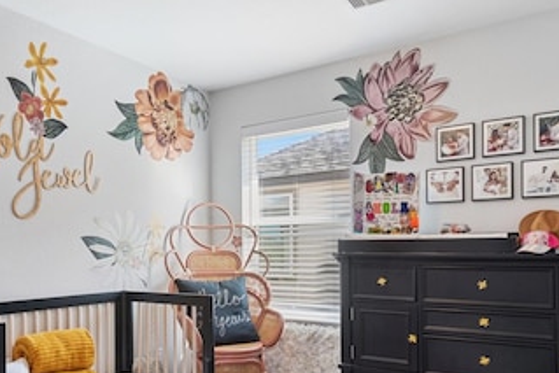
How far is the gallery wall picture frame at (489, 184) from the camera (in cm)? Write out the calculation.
Opposite edges: (471, 181), (513, 181)
Actual size ≈ 25.5 cm
Size in pixels = 513 − 471 = 42 px
Focal length ≈ 500 px
Distance = focal length × actual size ÷ size in pixels = 500 × 25.5 ÷ 42 = 303.6 cm
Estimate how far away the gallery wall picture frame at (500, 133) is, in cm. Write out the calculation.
Opposite edges: (481, 136), (525, 136)
Actual size ≈ 26.6 cm
Size in pixels = 525 − 481 = 44 px
Distance = focal length × actual size ÷ size in pixels = 500 × 26.6 ÷ 44 = 302.3 cm
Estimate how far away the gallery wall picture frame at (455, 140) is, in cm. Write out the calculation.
Opposite edges: (435, 142), (475, 142)
Actual size ≈ 24.9 cm
Size in pixels = 475 − 435 = 40 px
Distance = focal length × actual size ÷ size in pixels = 500 × 24.9 ÷ 40 = 311.2 cm
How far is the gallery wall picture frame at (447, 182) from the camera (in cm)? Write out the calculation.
Opposite edges: (424, 184), (465, 184)
Actual size ≈ 25.3 cm
Size in pixels = 465 − 424 = 41 px
Distance = focal length × actual size ÷ size in pixels = 500 × 25.3 ÷ 41 = 308.5 cm
